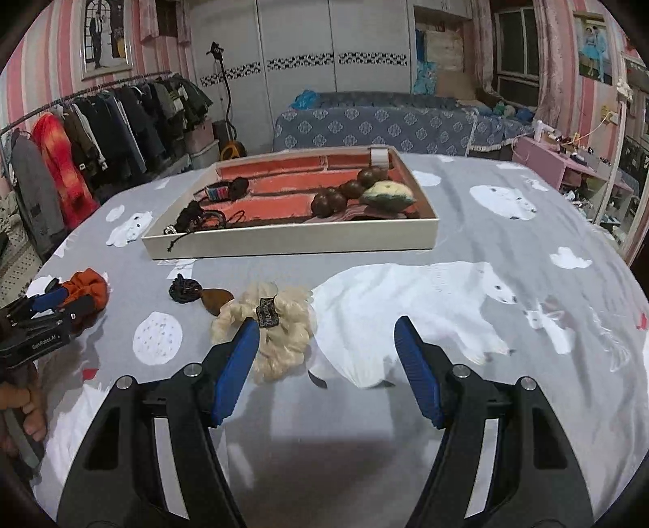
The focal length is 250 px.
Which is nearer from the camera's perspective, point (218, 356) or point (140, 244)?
point (218, 356)

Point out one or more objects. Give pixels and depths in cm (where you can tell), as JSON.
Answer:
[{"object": "pink side table", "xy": [575, 166]}, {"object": "black-and-brown pendant", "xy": [202, 294], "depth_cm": 20.2}, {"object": "cream fluffy scrunchie", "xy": [276, 325], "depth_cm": 16.3}, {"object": "jewelry tray", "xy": [292, 243], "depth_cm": 23.5}]

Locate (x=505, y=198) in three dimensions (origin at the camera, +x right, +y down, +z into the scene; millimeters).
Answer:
(266, -88, 290)

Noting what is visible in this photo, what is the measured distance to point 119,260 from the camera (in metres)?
0.270

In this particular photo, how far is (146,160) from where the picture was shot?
56.98 inches

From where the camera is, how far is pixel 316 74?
262.8cm

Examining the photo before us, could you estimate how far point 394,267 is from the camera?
216 mm

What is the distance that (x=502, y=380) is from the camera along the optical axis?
0.119m

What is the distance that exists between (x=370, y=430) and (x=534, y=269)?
0.214 metres

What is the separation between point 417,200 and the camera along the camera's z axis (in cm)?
27.2

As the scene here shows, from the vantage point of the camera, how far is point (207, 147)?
254.6cm

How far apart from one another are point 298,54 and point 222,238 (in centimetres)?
341.8

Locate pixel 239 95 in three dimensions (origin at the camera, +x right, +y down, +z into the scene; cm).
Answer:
(-116.2, -223.2, 276.2)

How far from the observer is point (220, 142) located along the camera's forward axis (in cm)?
281.0

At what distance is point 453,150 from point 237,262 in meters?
1.610

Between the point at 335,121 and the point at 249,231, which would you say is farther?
the point at 335,121

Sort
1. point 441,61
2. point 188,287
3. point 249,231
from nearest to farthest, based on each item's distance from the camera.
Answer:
point 188,287, point 249,231, point 441,61

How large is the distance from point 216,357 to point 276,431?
7.6cm
